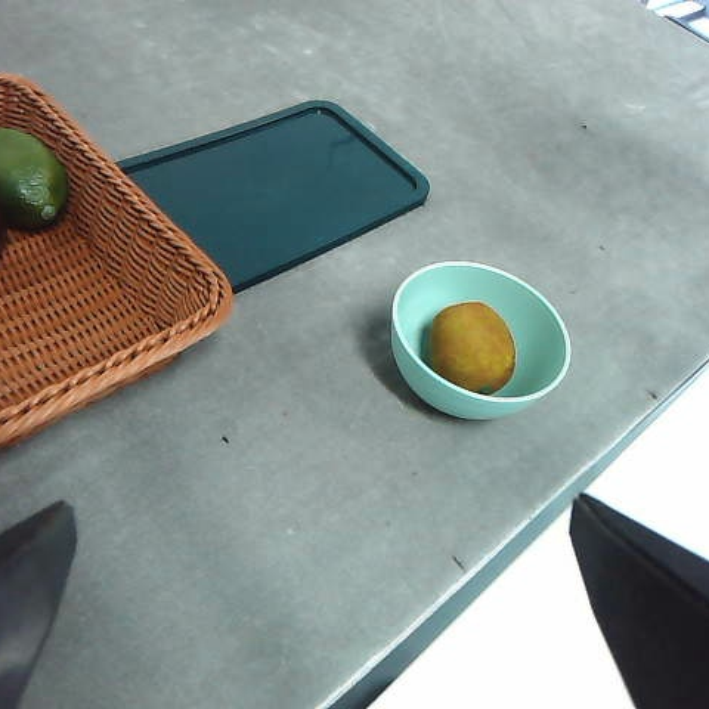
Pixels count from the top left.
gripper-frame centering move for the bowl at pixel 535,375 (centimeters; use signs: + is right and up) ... 14.2, -10.3
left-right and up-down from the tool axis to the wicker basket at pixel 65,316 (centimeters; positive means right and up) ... -17.4, -6.2
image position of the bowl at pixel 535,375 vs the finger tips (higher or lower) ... higher
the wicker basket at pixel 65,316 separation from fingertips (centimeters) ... 37.2
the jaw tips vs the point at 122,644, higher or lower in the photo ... higher
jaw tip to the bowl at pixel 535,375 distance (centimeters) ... 36.5
